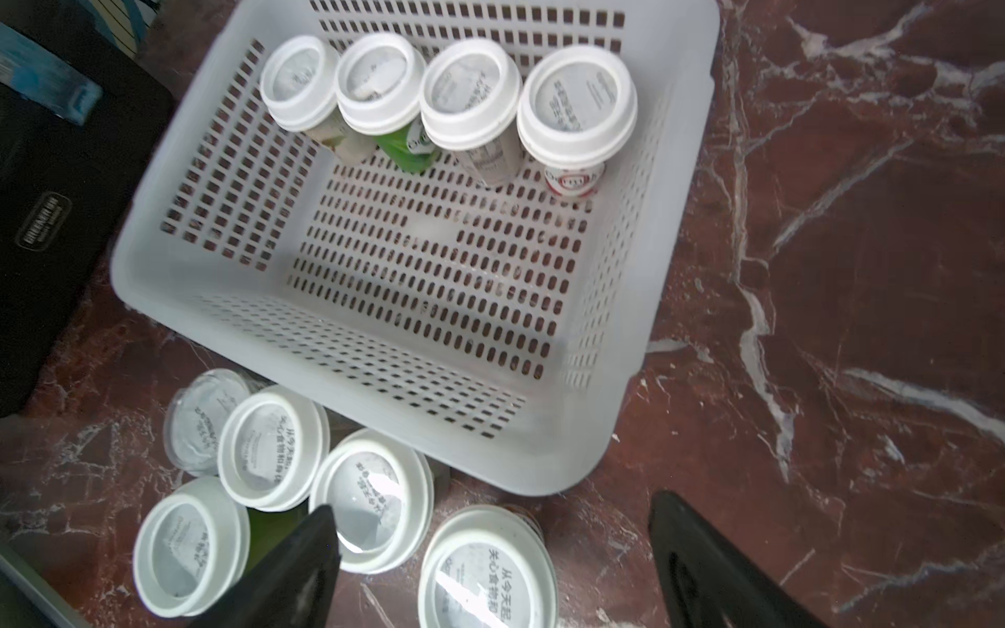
Query: Give me the signed offset of the yogurt cup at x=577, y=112 from the camera along each of the axes x right, y up, z backward, in cm.
Result: (5.2, 11.4, -22.0)
